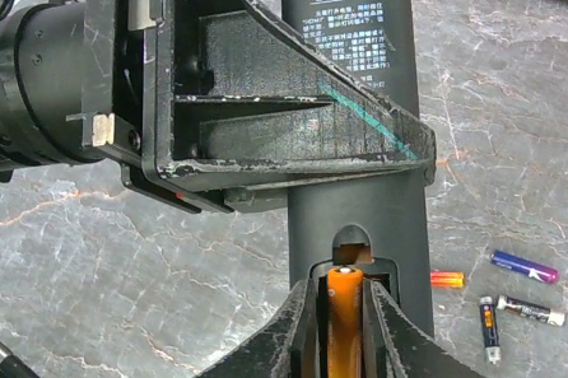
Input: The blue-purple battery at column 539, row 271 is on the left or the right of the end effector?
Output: right
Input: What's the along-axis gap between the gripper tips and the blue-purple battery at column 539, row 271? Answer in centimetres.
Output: 10.8 cm
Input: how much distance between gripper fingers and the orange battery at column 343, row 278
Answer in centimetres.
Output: 0.7 cm
